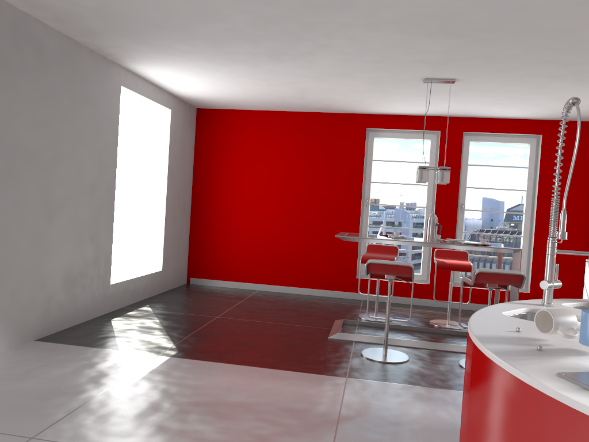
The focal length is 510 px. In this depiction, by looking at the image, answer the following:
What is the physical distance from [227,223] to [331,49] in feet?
12.2

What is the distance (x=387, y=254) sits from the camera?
6.11m

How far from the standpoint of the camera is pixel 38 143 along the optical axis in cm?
414

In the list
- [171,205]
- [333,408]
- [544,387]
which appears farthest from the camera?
[171,205]

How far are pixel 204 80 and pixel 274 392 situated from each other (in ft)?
12.1

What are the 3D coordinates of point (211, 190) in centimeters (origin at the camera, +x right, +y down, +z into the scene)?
(-122, -45, 750)

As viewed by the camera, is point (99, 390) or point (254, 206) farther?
point (254, 206)

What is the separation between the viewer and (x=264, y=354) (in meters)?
4.29

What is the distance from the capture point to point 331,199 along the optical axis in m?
7.21

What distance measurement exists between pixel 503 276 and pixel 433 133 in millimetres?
3441

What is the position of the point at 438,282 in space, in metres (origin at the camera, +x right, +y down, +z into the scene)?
(1.97, 0.85, 6.99)

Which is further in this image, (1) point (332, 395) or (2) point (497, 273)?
(2) point (497, 273)

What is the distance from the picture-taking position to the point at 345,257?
7.20 meters

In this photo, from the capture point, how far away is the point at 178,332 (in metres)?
4.81

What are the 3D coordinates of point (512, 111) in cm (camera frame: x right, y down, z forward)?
(273, -136, 637)

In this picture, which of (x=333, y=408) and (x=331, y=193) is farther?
(x=331, y=193)

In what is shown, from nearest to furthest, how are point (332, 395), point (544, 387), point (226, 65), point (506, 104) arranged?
point (544, 387)
point (332, 395)
point (226, 65)
point (506, 104)

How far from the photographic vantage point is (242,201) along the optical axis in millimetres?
7429

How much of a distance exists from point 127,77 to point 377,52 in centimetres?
274

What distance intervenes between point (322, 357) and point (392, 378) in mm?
659

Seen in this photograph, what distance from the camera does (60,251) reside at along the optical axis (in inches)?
178

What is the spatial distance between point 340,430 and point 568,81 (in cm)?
394

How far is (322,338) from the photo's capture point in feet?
16.1
